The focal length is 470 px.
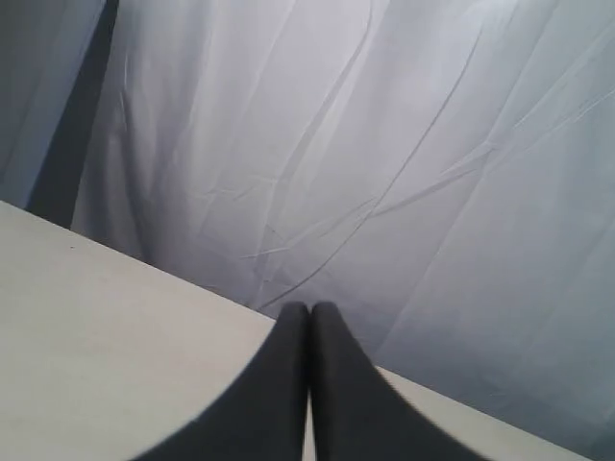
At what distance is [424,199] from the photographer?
0.807m

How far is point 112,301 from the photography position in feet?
1.904

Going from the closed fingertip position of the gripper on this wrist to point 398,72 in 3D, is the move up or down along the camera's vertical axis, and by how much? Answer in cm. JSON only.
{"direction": "up", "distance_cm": 24.5}

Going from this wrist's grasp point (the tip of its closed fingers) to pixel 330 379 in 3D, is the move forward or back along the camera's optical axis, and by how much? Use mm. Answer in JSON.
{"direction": "back", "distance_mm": 39}

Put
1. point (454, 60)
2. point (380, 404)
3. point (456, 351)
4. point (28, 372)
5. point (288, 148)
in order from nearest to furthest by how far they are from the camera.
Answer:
1. point (380, 404)
2. point (28, 372)
3. point (454, 60)
4. point (288, 148)
5. point (456, 351)

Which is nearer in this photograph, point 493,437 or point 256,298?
point 493,437

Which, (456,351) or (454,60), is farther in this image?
(456,351)

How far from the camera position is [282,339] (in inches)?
3.72

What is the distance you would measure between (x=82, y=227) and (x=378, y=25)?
2.277ft

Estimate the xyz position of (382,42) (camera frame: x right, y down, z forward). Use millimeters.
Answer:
(118, -255, 730)

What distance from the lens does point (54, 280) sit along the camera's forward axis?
55.9 cm

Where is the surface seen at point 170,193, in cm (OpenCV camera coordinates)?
(-24.5, -2.8, 85.8)

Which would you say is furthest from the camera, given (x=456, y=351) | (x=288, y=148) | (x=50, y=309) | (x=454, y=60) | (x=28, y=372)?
(x=456, y=351)

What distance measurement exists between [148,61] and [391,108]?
410 mm

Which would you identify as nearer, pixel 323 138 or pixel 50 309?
pixel 50 309

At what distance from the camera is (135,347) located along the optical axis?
0.521 m

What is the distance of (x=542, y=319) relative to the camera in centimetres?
85.6

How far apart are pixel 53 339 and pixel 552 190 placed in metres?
0.744

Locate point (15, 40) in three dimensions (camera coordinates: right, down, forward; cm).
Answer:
(-54.6, -31.7, 89.9)

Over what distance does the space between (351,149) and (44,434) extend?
0.574 meters

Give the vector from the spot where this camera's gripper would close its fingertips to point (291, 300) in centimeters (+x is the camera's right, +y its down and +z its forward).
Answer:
(-2.8, 13.9, 76.5)

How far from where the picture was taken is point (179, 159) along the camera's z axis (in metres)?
0.833

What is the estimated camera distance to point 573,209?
0.794 m

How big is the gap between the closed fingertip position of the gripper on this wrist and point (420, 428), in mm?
55

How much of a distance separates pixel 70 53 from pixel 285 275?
59.1 centimetres

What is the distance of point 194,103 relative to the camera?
791 millimetres

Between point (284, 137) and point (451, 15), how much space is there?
315 millimetres
